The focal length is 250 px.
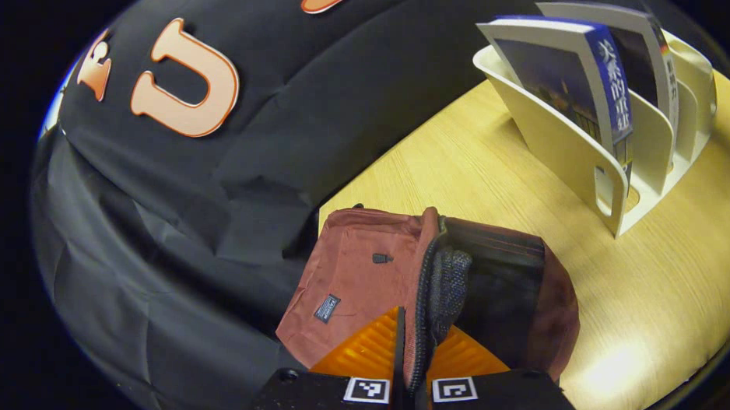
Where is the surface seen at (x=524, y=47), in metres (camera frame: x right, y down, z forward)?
(0.139, -0.169, 0.149)

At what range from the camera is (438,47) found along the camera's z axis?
391 mm

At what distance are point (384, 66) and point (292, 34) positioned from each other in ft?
0.634

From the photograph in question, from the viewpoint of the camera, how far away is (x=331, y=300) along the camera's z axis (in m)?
0.335

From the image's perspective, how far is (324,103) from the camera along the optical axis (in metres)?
0.460

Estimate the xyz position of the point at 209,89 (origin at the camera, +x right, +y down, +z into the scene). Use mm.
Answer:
(-336, -269, 394)

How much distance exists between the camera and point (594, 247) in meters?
0.192

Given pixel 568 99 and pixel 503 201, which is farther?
pixel 503 201

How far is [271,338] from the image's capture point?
0.669 metres

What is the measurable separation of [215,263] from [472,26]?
3.026ft

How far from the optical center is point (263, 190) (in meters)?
0.655

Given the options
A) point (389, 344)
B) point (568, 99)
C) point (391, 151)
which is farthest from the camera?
point (391, 151)

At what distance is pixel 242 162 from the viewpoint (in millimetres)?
569

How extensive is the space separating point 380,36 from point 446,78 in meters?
0.187

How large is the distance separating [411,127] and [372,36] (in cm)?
27.3

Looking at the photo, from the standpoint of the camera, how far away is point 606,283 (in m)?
0.161

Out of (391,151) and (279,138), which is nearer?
(279,138)

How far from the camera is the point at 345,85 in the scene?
0.435 meters

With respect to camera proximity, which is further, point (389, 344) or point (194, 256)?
point (194, 256)

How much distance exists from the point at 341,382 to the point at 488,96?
0.589 meters

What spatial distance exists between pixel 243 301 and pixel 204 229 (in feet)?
0.883

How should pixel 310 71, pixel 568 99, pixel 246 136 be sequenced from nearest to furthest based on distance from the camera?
pixel 568 99
pixel 310 71
pixel 246 136

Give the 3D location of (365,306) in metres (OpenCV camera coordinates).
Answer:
(-0.003, 0.150, 0.303)
